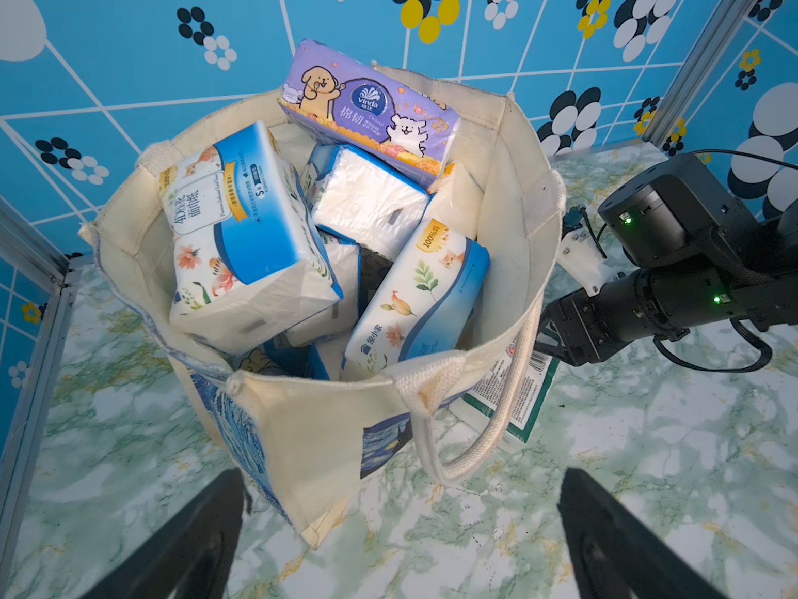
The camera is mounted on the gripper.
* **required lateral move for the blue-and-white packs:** Right
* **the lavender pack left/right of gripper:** Left
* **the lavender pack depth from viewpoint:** 268 mm
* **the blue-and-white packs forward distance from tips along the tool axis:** 162 mm
